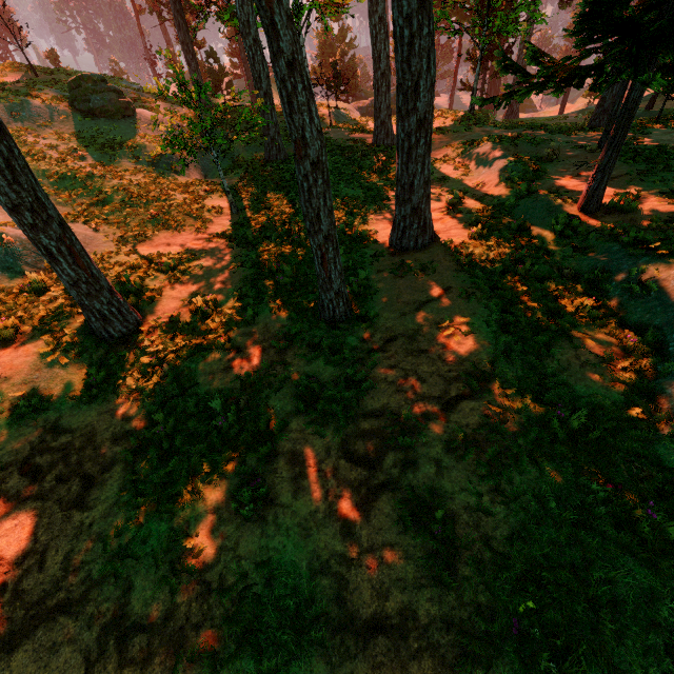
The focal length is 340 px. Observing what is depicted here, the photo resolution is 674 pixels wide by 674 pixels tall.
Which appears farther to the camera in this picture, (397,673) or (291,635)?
(291,635)

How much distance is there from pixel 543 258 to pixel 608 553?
704 centimetres

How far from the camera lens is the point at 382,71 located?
57.1 ft

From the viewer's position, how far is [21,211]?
21.3ft

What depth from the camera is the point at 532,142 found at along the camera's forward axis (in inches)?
574

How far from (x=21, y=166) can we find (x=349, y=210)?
980cm

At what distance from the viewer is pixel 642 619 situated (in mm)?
3631

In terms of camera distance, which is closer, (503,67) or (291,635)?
(291,635)

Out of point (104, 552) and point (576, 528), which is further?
point (104, 552)

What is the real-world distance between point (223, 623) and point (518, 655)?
3360mm

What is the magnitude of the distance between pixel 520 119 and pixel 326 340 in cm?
3465

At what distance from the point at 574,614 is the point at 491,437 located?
7.20 feet

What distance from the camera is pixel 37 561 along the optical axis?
4992 millimetres

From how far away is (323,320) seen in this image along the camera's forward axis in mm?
8414

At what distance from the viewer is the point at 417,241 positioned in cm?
1020

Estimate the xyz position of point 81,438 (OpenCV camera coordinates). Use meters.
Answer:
(-5.03, 2.00, 6.64)

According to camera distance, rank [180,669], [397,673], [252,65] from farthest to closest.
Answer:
[252,65] → [180,669] → [397,673]

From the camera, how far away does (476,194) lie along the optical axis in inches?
500

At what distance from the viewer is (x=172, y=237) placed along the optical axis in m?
13.3

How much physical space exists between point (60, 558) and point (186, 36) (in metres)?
32.8

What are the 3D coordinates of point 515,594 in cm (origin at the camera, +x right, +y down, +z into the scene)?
(206, 297, 389)

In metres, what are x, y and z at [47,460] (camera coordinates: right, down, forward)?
(-5.41, 2.32, 6.31)

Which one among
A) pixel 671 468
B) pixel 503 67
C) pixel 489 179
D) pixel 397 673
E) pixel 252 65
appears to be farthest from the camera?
pixel 252 65
